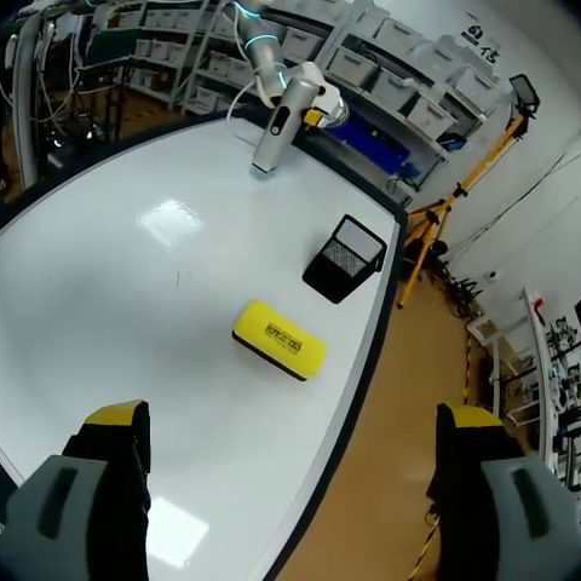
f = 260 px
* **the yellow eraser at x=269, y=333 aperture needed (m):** 0.054
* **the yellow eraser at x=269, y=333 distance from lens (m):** 0.294
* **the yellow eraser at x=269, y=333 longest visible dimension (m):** 0.113
